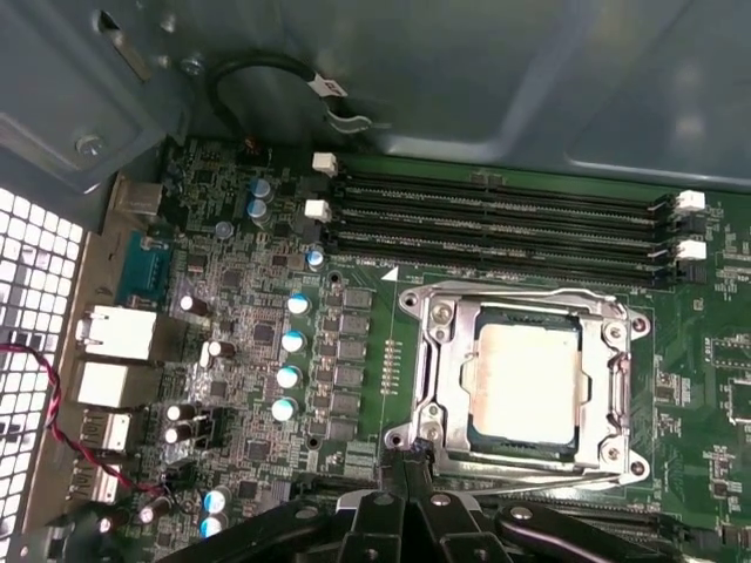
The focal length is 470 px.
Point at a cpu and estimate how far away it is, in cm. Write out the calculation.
Pixel: (523, 381)
Opposite edges: (461, 377), (578, 388)
Size in pixels = sqrt((578 - 461)**2 + (388 - 377)**2) = 118 px
True size ~ 4.5 cm
Depth = focal length * true size / size in pixels = 470 * 4.5 / 118 = 17.9 cm
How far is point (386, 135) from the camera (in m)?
0.20
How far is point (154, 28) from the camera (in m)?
0.14
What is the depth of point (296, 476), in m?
0.18
